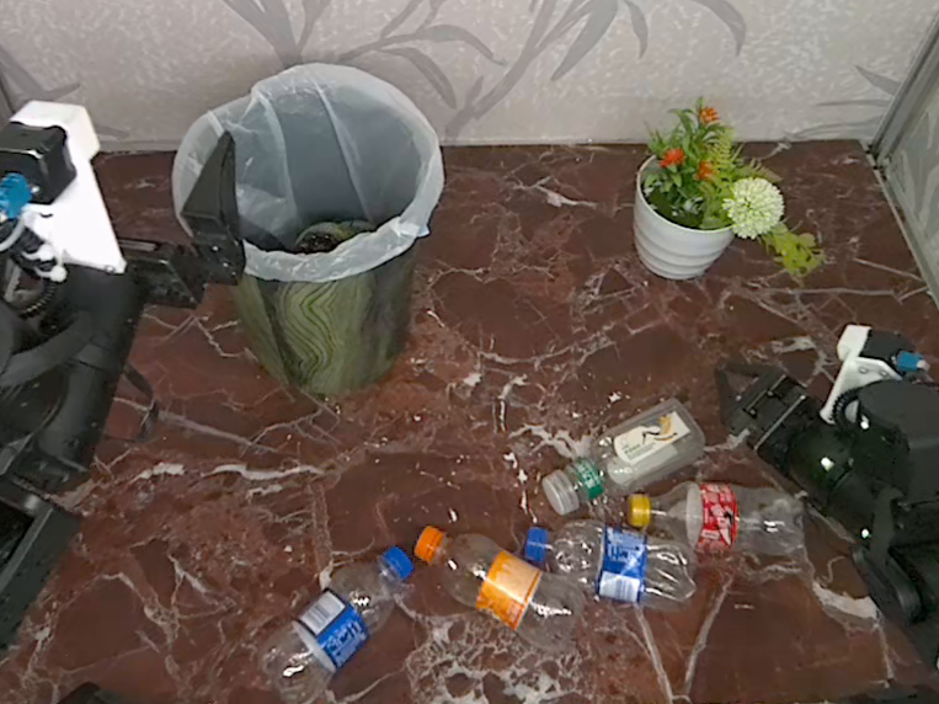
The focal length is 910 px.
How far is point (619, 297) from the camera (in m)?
1.082
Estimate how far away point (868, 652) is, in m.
0.828
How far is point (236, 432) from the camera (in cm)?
96.9
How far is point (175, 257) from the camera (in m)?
0.482
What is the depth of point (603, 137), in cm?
126.6
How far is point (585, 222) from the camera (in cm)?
115.8
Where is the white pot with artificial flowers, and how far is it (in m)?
(698, 188), 0.995 m
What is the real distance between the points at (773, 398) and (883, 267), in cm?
47.5
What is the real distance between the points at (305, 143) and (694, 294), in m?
0.498
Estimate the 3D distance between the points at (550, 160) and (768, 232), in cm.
33.2
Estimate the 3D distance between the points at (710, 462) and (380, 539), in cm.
35.2
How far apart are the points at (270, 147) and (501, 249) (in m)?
0.336
